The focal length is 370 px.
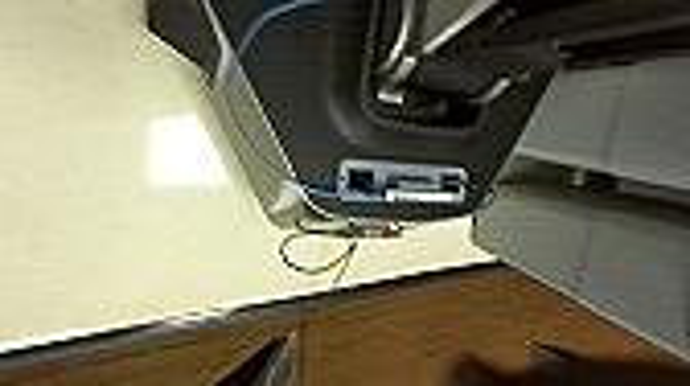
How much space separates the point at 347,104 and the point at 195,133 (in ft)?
1.315

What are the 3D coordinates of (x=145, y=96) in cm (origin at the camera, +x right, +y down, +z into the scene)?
(-36.3, -17.7, 67.9)

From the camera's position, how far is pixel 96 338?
72.5 cm

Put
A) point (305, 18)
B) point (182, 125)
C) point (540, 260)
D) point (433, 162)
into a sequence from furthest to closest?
point (540, 260) → point (182, 125) → point (433, 162) → point (305, 18)

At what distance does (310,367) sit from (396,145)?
27.90 inches

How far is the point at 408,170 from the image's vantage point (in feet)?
1.709

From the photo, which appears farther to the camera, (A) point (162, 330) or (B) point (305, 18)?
(A) point (162, 330)

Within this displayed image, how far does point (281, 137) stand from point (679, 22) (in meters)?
0.347

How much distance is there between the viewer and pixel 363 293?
989 millimetres

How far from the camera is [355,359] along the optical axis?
1019 millimetres

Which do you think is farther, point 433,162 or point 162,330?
point 162,330

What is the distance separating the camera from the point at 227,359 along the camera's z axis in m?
0.852

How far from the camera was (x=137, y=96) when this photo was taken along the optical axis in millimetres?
673

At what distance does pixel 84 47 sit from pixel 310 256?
59.2 centimetres

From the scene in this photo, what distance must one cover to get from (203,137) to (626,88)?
33.33 inches

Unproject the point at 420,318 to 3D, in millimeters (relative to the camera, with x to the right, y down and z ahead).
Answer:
(224, 369, 1098)

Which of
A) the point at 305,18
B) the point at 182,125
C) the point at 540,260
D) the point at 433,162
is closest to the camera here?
the point at 305,18

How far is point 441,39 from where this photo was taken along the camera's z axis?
1.172ft

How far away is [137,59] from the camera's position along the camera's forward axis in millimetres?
661

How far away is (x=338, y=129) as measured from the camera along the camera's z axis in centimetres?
46.2

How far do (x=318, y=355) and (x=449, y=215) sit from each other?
597 mm

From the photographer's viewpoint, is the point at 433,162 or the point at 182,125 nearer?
the point at 433,162

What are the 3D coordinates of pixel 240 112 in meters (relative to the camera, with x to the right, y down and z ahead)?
(-0.131, -0.101, 0.467)
